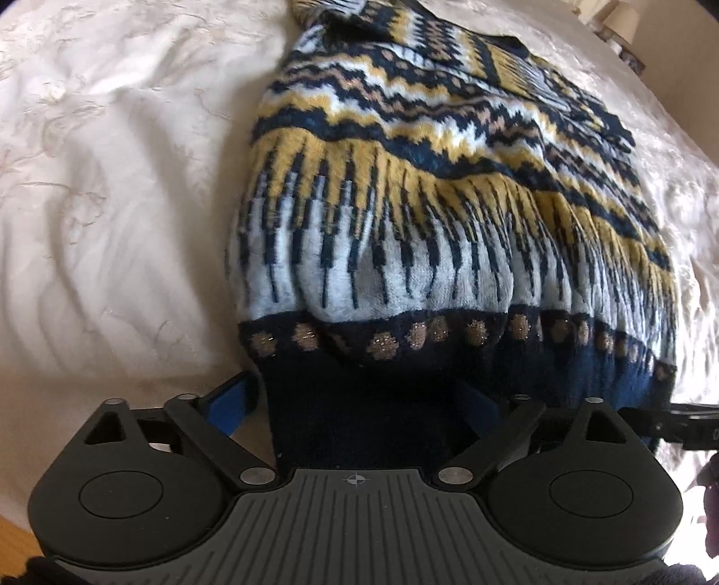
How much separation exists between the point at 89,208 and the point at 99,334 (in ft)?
0.23

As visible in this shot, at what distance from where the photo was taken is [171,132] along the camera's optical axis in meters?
0.15

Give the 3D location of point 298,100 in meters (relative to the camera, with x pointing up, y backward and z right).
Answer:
(0.100, -0.145, -0.028)

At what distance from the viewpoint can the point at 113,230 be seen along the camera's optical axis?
0.402ft

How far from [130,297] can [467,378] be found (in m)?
0.14

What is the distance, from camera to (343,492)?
2.21 inches

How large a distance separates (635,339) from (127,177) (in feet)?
1.02

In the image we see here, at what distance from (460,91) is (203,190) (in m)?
0.19

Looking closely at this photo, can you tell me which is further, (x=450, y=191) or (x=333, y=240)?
(x=450, y=191)

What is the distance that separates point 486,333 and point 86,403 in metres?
0.17

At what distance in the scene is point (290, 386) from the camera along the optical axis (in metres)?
0.12

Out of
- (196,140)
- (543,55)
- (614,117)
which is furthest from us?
(543,55)

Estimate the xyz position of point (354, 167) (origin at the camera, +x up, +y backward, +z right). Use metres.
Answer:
(0.057, -0.137, 0.000)

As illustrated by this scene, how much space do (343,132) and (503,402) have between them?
134 millimetres

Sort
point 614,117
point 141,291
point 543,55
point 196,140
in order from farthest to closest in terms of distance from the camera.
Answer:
point 543,55 > point 614,117 > point 196,140 > point 141,291

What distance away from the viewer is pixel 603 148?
0.781 feet

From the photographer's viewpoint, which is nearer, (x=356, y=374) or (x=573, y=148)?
(x=356, y=374)

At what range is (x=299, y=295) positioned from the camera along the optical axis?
0.12 meters

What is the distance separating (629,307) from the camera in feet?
0.53

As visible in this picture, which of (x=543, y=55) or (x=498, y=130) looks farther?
(x=543, y=55)

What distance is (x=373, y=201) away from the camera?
0.13 meters

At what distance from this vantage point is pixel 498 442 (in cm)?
7.0

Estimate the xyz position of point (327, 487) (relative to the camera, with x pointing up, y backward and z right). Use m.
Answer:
(-0.036, -0.057, -0.005)
